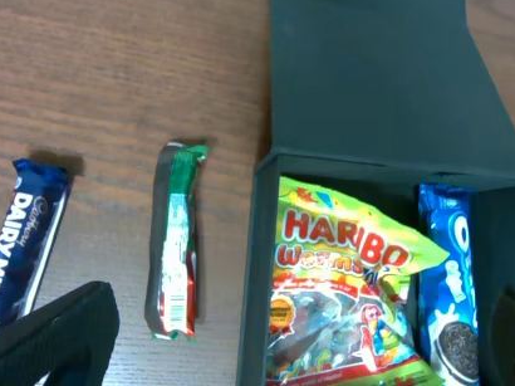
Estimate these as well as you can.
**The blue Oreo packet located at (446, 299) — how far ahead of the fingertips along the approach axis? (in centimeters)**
16.3 centimeters

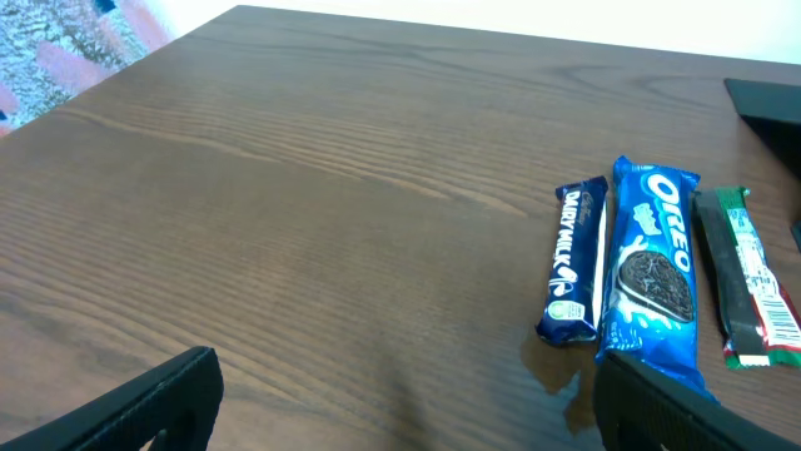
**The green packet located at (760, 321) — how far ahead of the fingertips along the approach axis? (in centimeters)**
10.4 centimeters

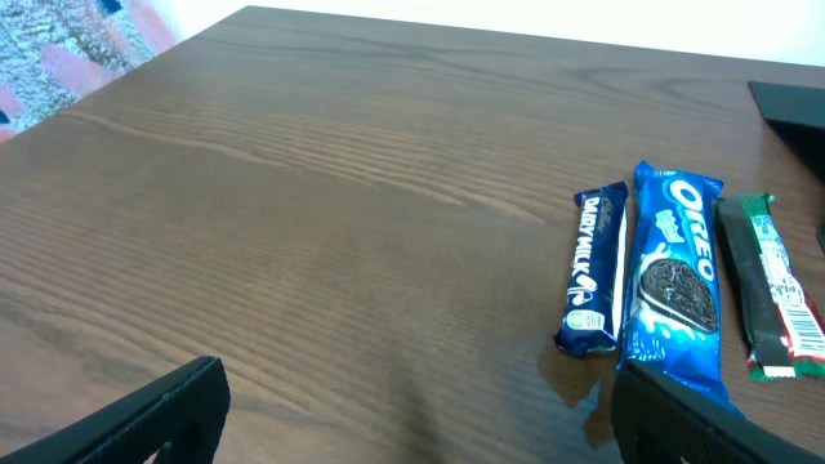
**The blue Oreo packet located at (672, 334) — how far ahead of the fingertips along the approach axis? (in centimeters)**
8.8 centimeters

